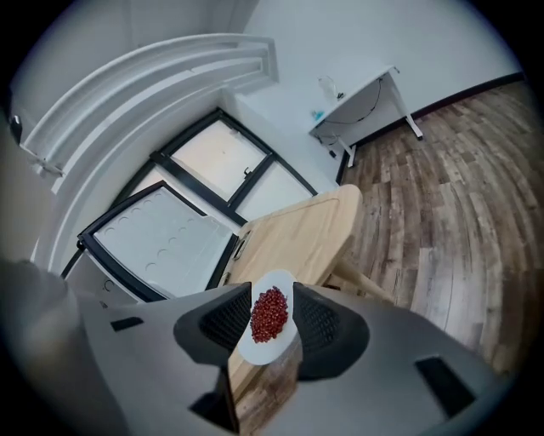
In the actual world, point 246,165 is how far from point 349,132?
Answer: 5.0 feet
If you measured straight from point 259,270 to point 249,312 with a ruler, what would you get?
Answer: 0.7 feet
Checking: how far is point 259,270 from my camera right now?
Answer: 1.0 feet
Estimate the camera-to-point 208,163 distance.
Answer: 3.6 feet
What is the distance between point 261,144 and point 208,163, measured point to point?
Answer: 2.1 feet
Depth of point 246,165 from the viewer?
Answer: 4.2 feet
